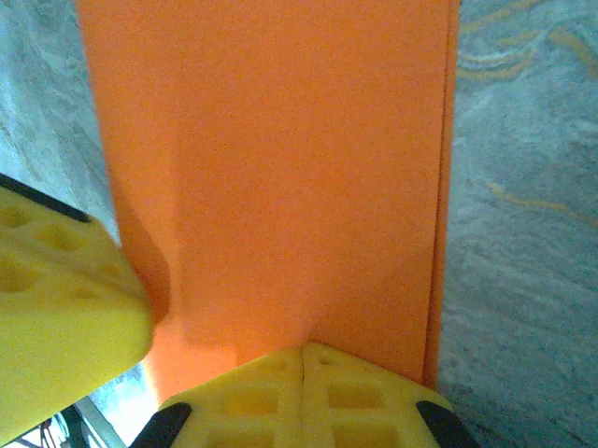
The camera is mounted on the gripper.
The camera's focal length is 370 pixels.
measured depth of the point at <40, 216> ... 9.3 cm
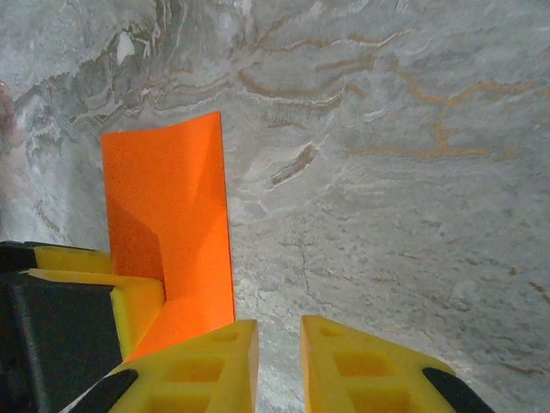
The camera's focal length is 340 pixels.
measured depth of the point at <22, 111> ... 34.6 cm
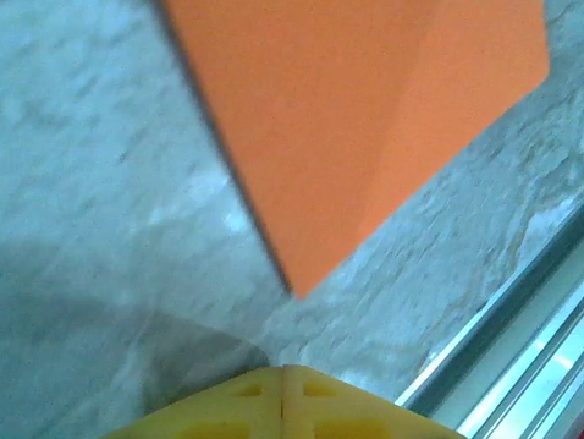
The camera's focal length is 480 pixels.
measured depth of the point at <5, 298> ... 6.1 cm
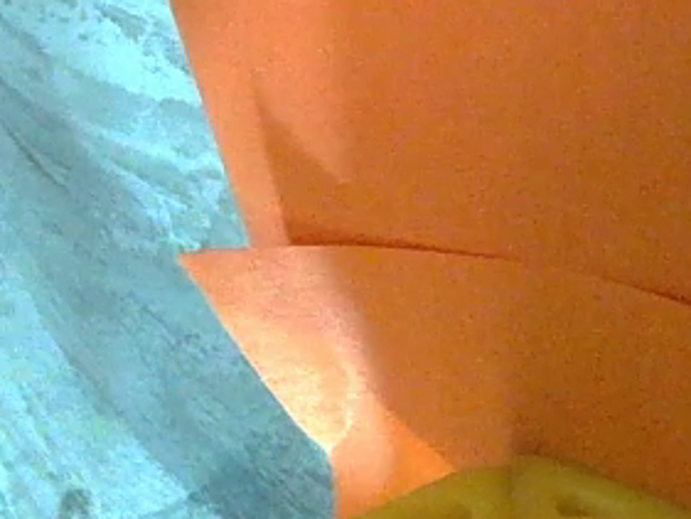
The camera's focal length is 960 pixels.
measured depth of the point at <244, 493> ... 16.9 cm
